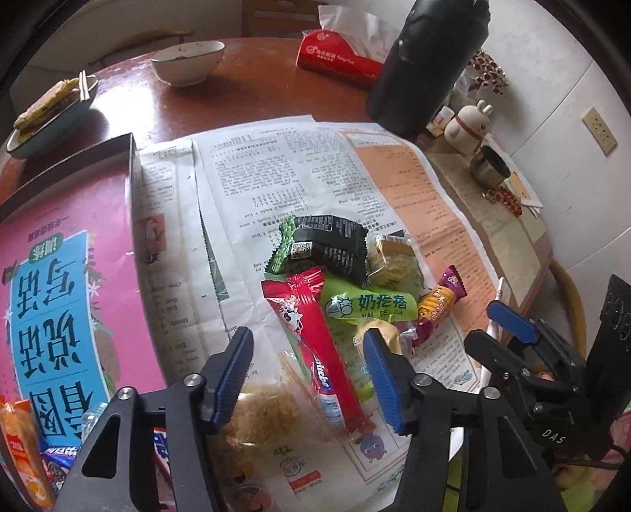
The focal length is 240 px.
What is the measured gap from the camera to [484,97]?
17.55 inches

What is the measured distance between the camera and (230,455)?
0.11 meters

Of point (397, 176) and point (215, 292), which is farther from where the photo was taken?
point (397, 176)

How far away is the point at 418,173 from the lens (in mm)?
266

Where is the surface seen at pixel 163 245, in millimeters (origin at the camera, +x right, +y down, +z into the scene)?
(-109, -18, 157)

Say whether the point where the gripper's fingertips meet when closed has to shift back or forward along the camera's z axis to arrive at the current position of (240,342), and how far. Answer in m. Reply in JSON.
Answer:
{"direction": "back", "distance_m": 0.029}

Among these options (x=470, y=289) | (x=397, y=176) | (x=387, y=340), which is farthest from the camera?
(x=397, y=176)

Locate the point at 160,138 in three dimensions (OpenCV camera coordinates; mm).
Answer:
(-164, -143, 199)

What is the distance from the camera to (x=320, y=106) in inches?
11.15

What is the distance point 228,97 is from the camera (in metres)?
0.25

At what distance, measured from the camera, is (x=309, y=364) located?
14.0cm

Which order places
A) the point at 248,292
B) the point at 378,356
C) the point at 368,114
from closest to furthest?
the point at 378,356 → the point at 248,292 → the point at 368,114

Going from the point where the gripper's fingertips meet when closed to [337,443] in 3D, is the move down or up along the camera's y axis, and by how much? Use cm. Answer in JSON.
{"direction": "down", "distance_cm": 8.3}

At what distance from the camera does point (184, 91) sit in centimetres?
24.4

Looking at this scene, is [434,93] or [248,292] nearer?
[248,292]

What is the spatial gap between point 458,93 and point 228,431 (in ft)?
2.02

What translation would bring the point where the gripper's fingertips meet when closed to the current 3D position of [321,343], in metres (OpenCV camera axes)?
(0.006, 0.007, 0.001)

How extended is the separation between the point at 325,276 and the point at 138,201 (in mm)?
153

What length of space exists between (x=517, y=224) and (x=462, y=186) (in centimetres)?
16.1

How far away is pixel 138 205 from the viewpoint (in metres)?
0.15

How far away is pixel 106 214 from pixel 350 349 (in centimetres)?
21.2

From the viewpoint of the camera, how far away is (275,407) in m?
0.11

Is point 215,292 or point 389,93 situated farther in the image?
point 389,93

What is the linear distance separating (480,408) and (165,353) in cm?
16.4

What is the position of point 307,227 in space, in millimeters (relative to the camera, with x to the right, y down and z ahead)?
(-2, -29, 165)

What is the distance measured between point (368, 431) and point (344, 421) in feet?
0.12

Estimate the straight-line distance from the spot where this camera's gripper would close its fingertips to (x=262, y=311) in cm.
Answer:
4.3
